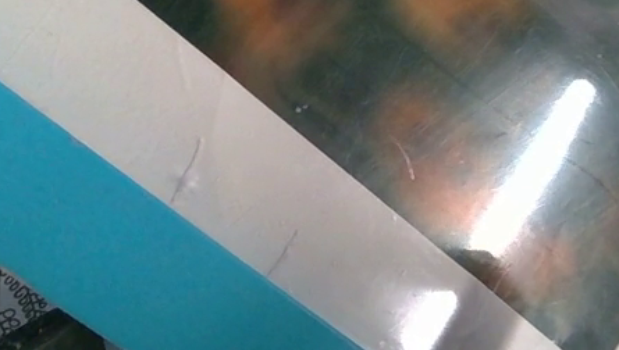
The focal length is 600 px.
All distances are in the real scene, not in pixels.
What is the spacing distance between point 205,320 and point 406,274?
38 millimetres

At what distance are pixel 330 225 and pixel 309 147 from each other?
1.4 cm

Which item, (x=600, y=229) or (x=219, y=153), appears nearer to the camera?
(x=219, y=153)

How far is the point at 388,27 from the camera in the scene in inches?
4.36

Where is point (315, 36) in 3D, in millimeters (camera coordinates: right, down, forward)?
(1, -25, 107)

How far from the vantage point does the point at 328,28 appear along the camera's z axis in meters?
0.108

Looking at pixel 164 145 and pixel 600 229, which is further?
pixel 600 229

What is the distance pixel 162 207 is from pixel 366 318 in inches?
1.64

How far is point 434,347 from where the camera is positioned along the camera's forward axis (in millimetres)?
114

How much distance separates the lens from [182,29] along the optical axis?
0.331ft

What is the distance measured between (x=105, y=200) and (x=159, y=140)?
0.014m

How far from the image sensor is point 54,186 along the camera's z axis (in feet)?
0.297

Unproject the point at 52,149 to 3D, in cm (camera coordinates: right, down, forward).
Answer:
(-3.7, -0.4, 9.1)

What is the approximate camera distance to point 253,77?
104 mm

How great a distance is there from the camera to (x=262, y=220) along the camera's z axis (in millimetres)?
105

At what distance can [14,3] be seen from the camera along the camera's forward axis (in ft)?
0.311

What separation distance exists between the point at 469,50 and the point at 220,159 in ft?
0.173

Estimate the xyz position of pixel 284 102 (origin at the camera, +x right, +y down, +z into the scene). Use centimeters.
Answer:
(-0.4, -1.3, 10.5)

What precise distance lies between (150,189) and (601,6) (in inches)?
3.97

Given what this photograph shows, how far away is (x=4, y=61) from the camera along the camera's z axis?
9.5 cm

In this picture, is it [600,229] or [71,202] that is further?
[600,229]
